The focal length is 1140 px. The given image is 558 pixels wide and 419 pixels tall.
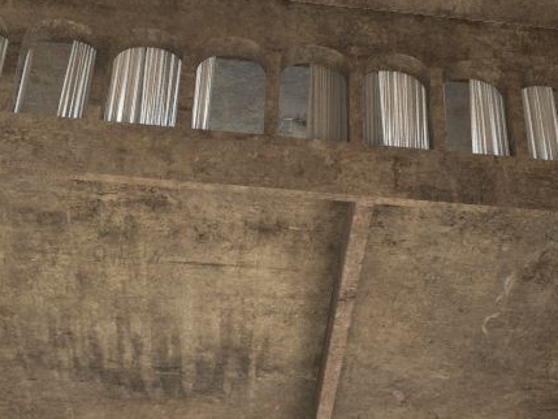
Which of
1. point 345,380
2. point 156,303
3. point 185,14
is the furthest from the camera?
point 345,380

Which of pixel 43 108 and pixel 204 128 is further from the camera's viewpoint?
pixel 43 108

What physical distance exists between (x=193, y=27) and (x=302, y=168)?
2.23 m

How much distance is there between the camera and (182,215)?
41.3ft

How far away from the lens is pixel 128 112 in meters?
12.3

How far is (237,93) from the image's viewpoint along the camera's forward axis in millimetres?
17098

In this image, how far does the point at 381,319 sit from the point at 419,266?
1.14m

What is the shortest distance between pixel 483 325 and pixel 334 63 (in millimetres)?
3743

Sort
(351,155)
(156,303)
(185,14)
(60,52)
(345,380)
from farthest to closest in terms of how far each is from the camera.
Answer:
(60,52) > (345,380) > (156,303) > (185,14) > (351,155)

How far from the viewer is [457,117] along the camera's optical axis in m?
17.3

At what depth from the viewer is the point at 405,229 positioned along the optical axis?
12.6m

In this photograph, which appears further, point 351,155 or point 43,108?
point 43,108

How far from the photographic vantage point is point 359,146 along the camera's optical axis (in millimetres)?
11790

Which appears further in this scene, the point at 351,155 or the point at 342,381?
the point at 342,381

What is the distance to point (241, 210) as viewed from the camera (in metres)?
12.5

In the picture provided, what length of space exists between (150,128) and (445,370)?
540 cm

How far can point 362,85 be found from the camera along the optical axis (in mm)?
12368

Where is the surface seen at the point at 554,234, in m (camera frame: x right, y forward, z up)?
(3.07, 12.59, -0.27)

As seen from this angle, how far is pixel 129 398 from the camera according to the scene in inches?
611

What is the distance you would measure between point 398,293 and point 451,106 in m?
4.52

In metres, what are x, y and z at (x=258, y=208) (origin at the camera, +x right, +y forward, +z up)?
(-0.21, 12.46, 0.00)

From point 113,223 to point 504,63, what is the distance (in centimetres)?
463

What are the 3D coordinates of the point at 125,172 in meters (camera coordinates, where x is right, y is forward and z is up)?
(-1.45, 11.32, 0.33)
